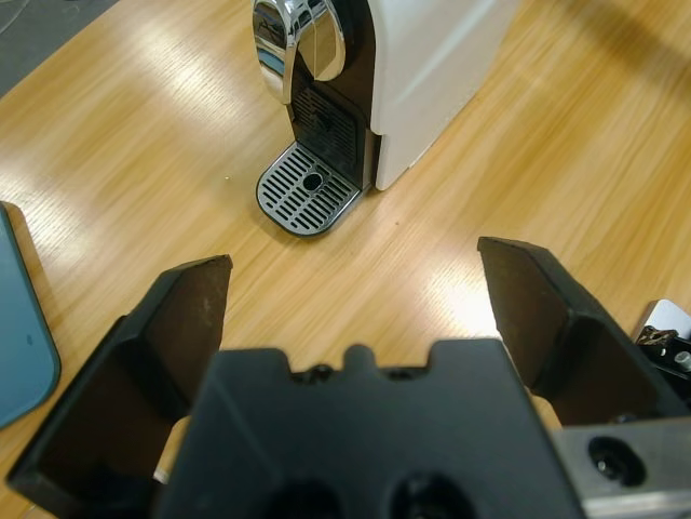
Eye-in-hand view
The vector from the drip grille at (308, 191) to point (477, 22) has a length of 18.0 cm.
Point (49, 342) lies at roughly 28.7 cm from the camera.
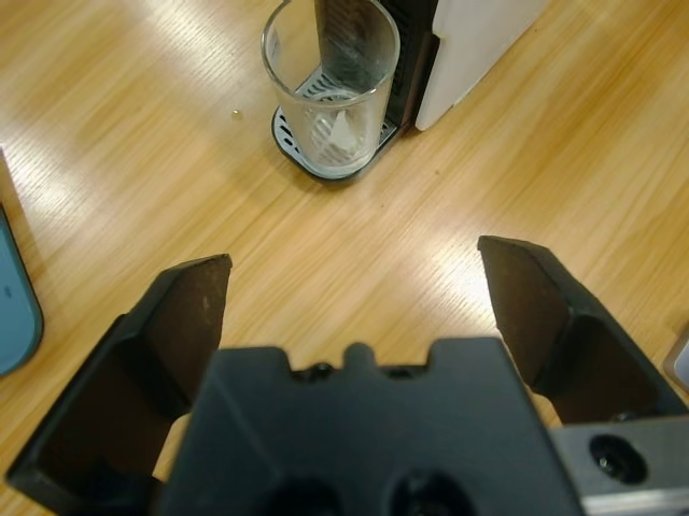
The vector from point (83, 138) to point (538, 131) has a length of 39.7 cm.
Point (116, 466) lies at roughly 6.8 cm from the camera.
